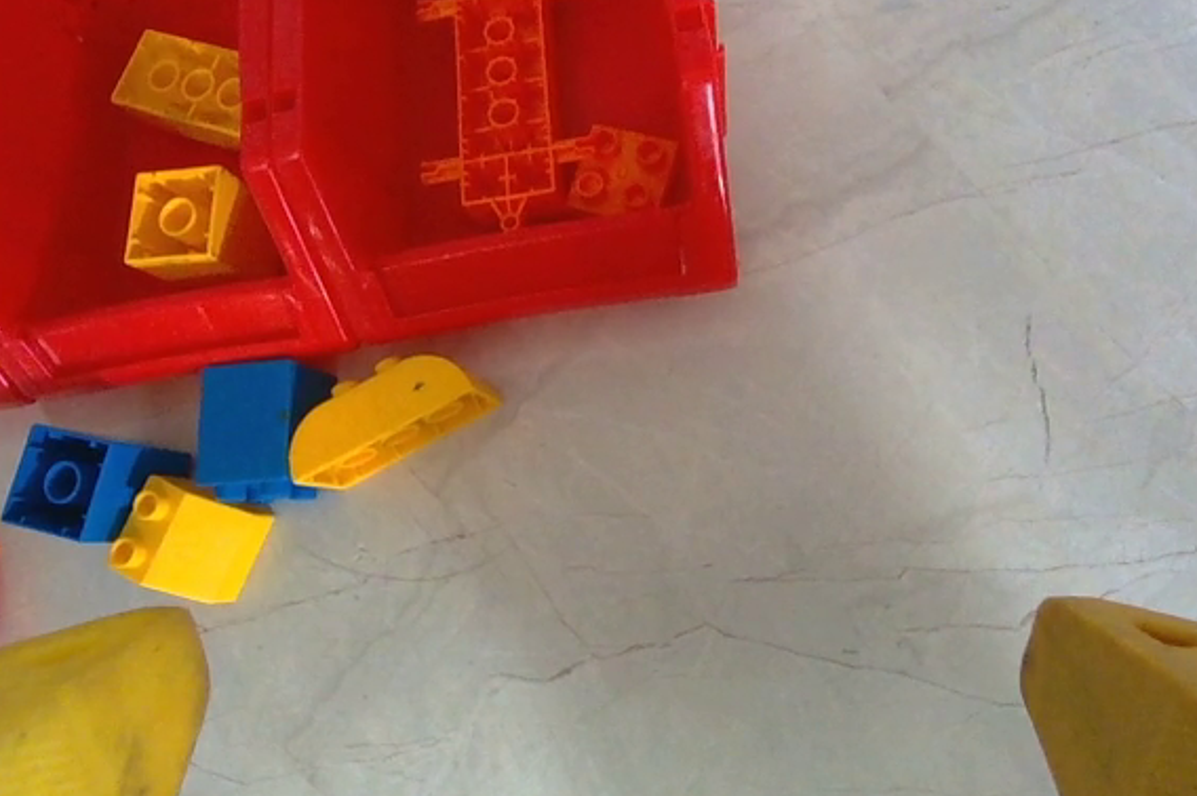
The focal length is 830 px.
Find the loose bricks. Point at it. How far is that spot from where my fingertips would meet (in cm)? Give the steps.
Where the fingertips would meet: pixel (612, 649), depth ~ 9.3 cm
Loose bricks: pixel (251, 420), depth ~ 26.1 cm
Ahead = object depth - fingertip depth = 26.1 - 9.3 = 16.8 cm
Right of the fingertips ~ -11.1 cm
Down from the fingertips ~ -0.9 cm
Total distance = sqrt(ahead**2 + right**2 + down**2) = sqrt(16.8**2 + (-11.1)**2 + (-0.9)**2) = 20.2 cm
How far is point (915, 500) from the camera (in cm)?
24.9
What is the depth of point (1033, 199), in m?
0.263
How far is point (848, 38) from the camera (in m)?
0.288
